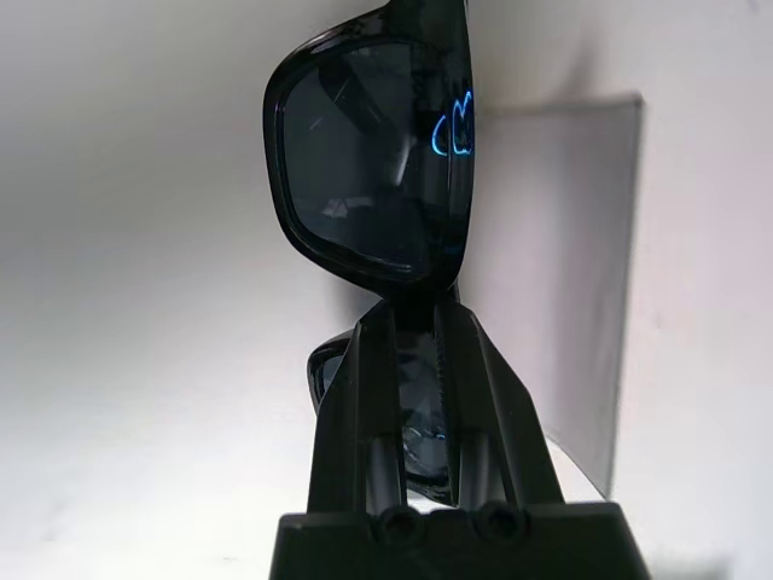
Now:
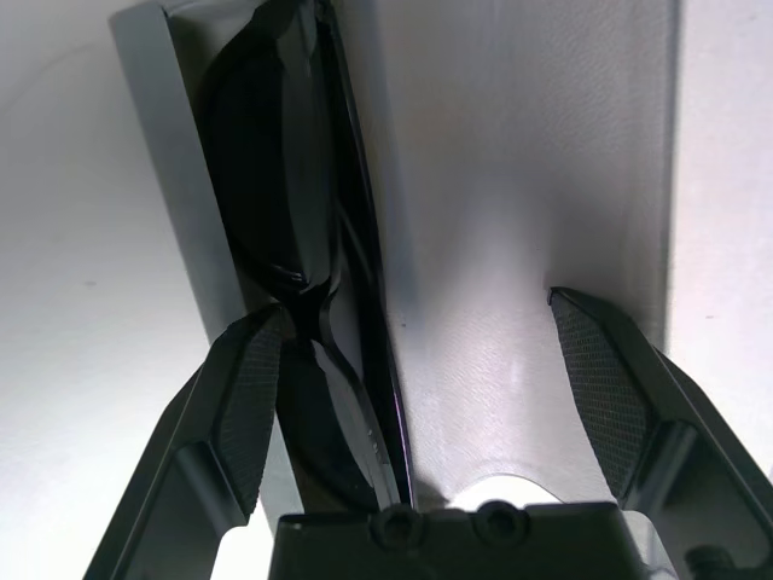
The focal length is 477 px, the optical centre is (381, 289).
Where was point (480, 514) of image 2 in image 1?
on the gripper
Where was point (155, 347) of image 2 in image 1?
[284, 350]
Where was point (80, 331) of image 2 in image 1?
[237, 332]
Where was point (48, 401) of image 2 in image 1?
[208, 379]
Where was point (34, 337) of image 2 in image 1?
[208, 332]
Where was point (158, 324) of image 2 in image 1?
[289, 334]
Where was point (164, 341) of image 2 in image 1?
[291, 347]
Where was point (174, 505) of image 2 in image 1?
on the gripper
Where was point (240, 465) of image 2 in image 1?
on the gripper
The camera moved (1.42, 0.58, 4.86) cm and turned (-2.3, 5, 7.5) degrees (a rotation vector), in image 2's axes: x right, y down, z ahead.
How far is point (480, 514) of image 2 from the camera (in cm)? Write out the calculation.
In image 1: it moves with the camera, so can't triangulate
Estimated depth: about 6.5 cm
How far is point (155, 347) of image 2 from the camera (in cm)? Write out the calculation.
In image 1: (284, 350)
Lens distortion: small
With the camera's turn undone = (284, 350) rotated by (2.3, -5, -7.5) degrees = (248, 347)
Shift in x = 248 - 155 = 93 px
Pixels from centre = 248 - 381 = -133 px
Depth = (focal length * move right - pixels from centre * move ahead) / shift = (477 * 1.42 - (-133) * 4.86) / 93 = (677.34 - (-646.38)) / 93 = 1323.72 / 93 = 14.2 cm
